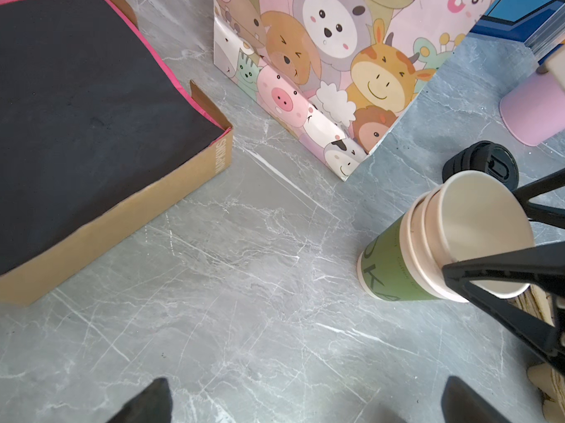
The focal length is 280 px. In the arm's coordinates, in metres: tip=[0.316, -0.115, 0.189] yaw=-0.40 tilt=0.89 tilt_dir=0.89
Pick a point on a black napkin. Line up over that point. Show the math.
Black napkin: pixel (41, 120)
Going straight down, the gripper lands at: (245, 367)
Offset right in the picture ≈ -0.176 m
Offset up in the picture ≈ 0.171 m
Picture right, in the arm's axes = (cos(yaw), sin(yaw)) = (cos(-0.40), sin(-0.40)) = (0.921, -0.389)
Picture up, in the arm's axes = (-sin(yaw), cos(yaw)) = (0.389, 0.921)
Move = offset right × picture right + offset up × picture up = -0.176 × (0.921, -0.389) + 0.171 × (0.389, 0.921) = (-0.096, 0.226) m
Target = tip + move = (0.316, -0.115) + (-0.096, 0.226) = (0.220, 0.111) m
Distance to move = √((-0.096)² + 0.226²) = 0.246 m
Lined up before the move (within 0.02 m)? 0.246 ≥ 0.02, so no
